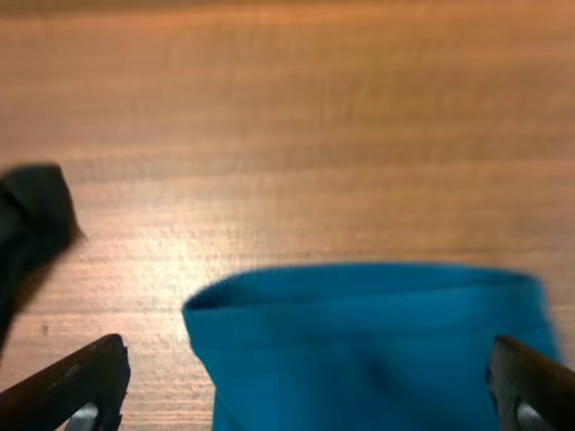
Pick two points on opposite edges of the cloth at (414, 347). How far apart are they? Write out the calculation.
Physical size ≈ 17.9 cm
Edge pixels: (193, 347), (557, 347)
Size in the image = 557 - 193 = 364 px
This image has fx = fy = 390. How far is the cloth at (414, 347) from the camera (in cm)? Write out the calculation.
Distance = focal length · physical size / size in the image = 390 · 17.9 / 364 = 19.2 cm
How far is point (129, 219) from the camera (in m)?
0.220
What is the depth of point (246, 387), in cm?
19.5
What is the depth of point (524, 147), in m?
0.203
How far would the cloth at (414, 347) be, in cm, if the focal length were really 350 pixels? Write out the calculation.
Distance = focal length · physical size / size in the image = 350 · 17.9 / 364 = 17.2 cm
